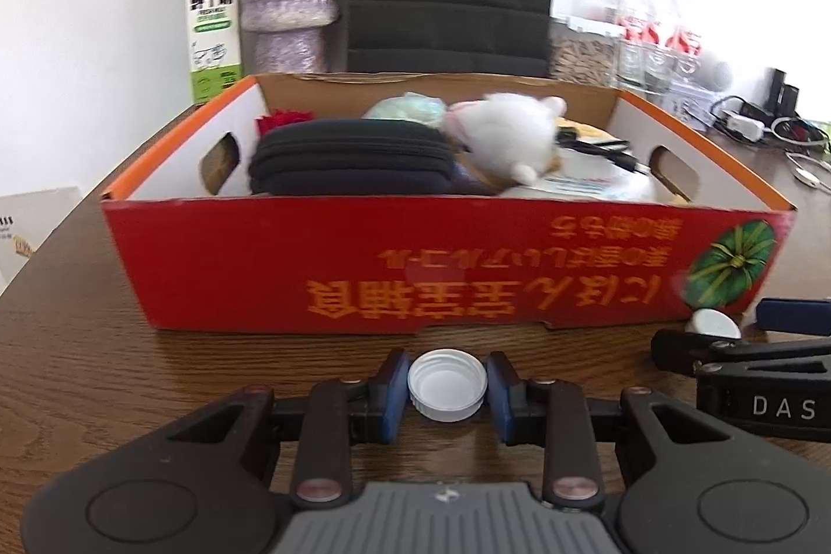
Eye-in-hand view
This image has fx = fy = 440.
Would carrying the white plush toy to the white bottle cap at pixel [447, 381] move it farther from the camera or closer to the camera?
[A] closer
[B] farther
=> [A]
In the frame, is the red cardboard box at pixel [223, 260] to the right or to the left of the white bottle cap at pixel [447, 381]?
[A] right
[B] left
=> [B]
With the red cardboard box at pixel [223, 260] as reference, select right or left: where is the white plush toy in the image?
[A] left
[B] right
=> [B]
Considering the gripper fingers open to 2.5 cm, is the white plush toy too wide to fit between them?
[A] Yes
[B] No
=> [A]
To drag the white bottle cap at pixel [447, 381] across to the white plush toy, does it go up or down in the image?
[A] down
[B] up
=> [B]
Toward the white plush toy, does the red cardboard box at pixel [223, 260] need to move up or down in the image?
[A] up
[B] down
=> [A]
